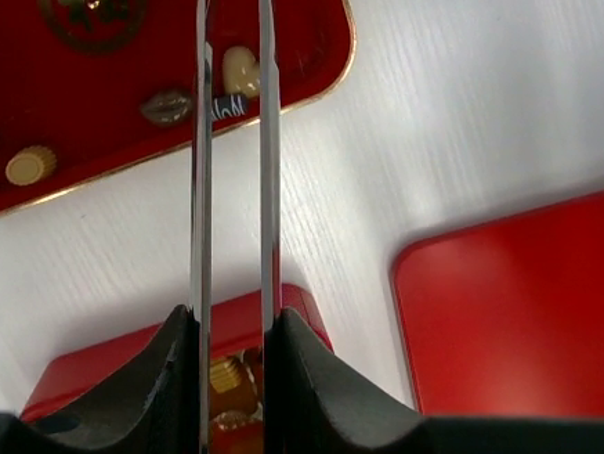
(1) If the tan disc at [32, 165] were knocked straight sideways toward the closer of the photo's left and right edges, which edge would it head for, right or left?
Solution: left
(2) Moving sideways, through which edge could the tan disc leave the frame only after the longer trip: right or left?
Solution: right
